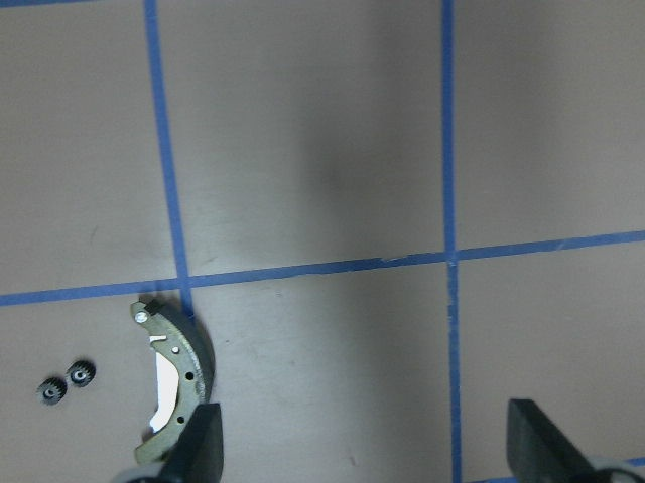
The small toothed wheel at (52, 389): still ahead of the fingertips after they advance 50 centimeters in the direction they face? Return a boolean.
False

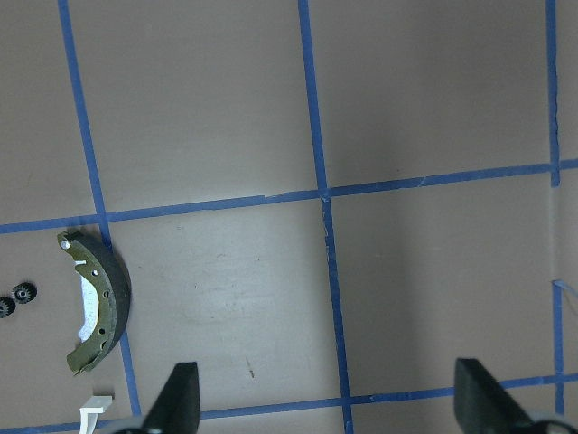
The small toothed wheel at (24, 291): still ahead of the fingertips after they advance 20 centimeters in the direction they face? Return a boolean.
True

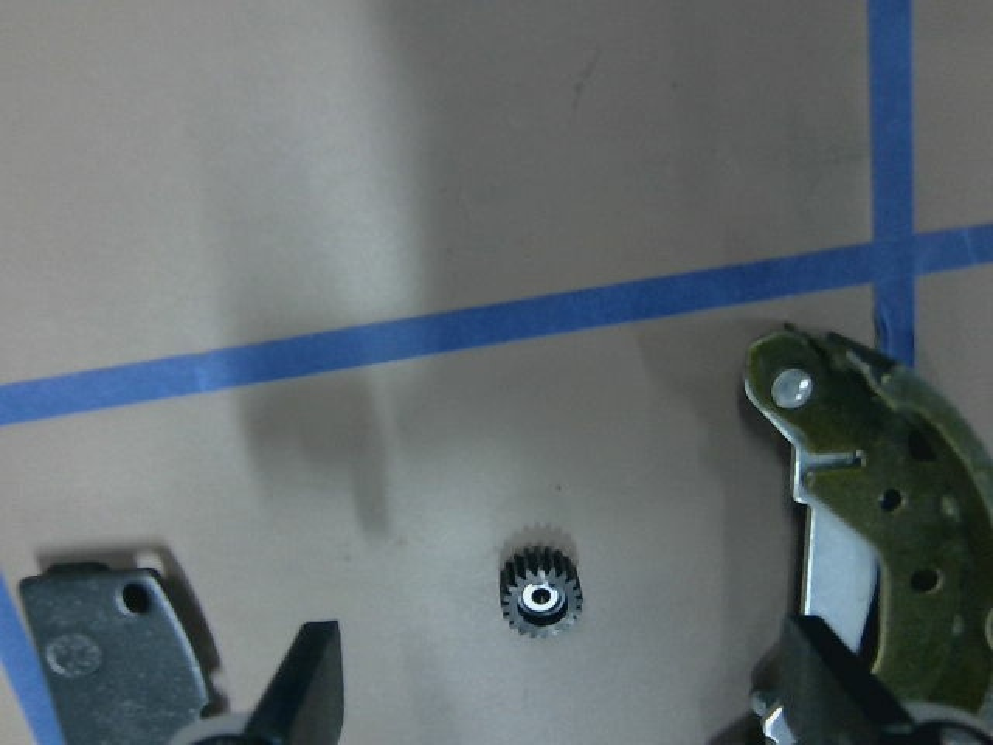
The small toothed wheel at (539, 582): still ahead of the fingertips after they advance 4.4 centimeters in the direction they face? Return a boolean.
False

